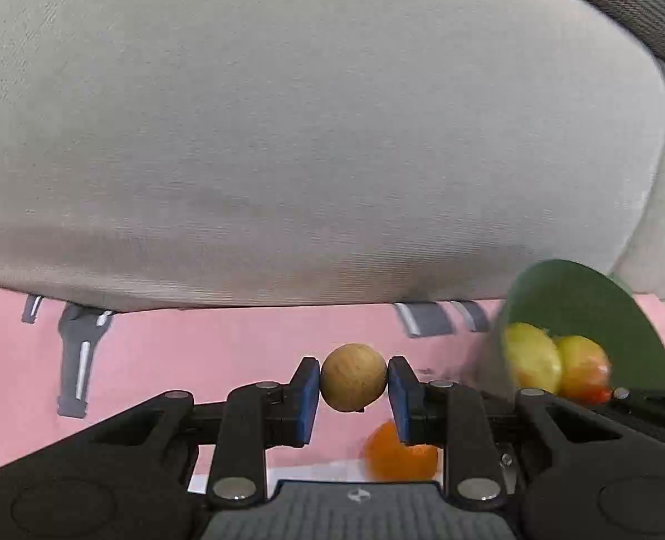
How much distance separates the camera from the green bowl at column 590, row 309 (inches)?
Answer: 14.2 inches
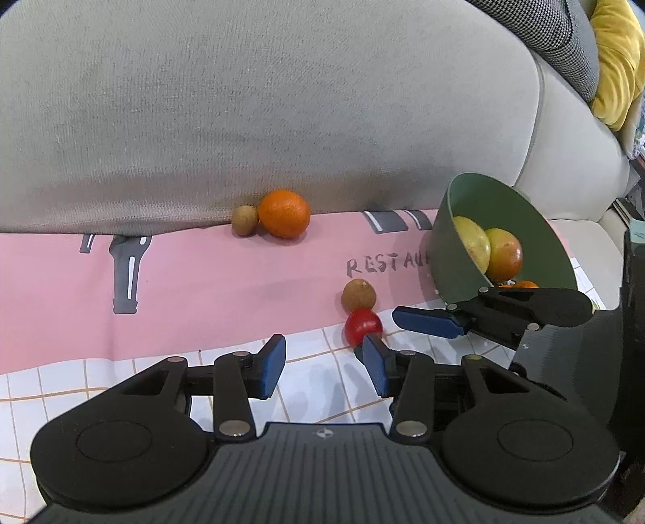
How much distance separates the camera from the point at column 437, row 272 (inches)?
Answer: 9.8 inches
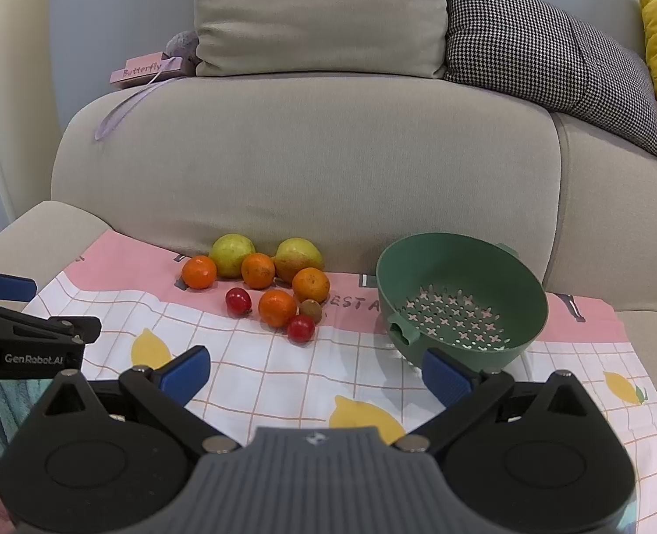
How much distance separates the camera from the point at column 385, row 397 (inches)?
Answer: 11.7 inches
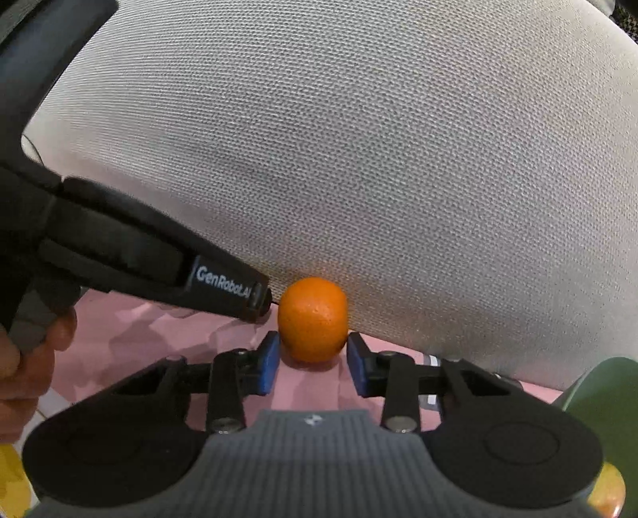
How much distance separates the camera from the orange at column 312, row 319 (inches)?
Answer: 5.0 inches
